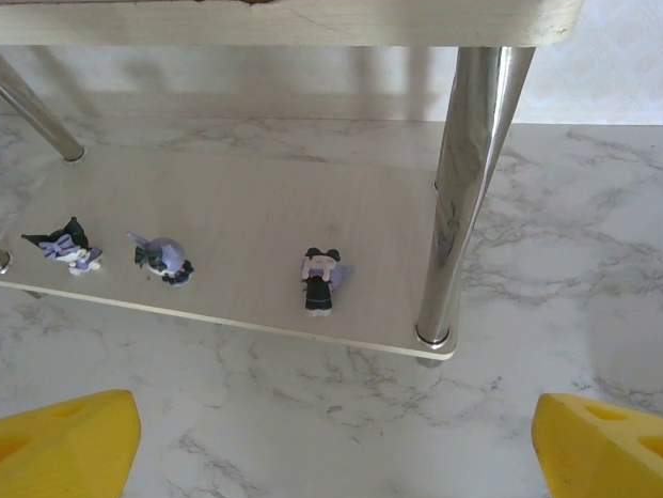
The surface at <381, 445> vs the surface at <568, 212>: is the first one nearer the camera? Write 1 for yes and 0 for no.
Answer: 1
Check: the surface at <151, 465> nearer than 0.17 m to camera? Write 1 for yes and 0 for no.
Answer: 0
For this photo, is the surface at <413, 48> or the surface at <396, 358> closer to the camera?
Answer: That's the surface at <396, 358>.
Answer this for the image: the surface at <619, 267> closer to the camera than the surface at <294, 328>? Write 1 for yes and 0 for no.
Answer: 0
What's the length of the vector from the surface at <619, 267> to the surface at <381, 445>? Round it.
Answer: Around 0.30 m.
